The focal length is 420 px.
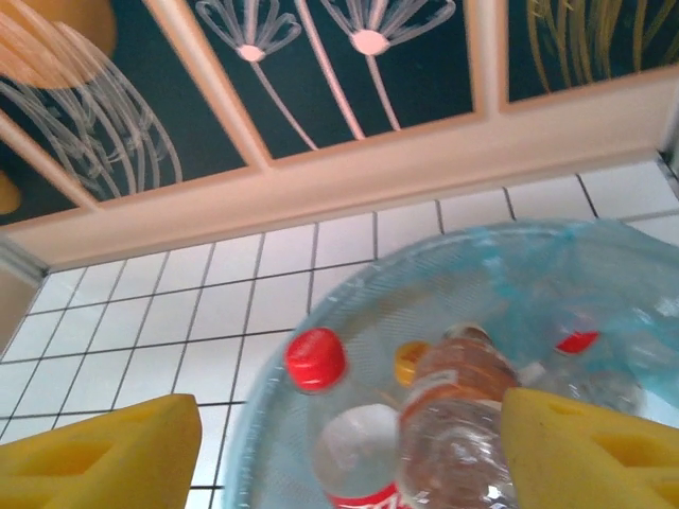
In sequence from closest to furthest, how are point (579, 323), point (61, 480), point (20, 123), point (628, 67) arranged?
point (61, 480), point (579, 323), point (628, 67), point (20, 123)

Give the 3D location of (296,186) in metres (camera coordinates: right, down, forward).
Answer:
(-0.071, -0.121, 0.699)

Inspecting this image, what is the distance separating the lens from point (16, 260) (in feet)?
2.851

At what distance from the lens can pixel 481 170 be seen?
65.3 cm

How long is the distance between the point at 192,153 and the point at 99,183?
0.197 meters

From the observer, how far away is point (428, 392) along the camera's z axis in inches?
6.68

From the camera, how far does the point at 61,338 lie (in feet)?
2.421

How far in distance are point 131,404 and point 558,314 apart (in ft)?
1.966

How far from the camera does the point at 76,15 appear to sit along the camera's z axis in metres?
0.498

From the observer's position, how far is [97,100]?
0.588m

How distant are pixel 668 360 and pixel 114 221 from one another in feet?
2.759

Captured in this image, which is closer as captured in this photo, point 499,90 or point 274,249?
point 499,90

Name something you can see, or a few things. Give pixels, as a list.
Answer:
- red label (369, 498)

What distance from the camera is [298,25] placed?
0.496m

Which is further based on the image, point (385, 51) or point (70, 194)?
point (70, 194)

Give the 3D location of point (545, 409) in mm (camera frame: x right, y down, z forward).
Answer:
(38, 28, 77)

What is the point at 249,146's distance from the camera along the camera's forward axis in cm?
64.1

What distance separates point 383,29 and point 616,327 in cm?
43.3
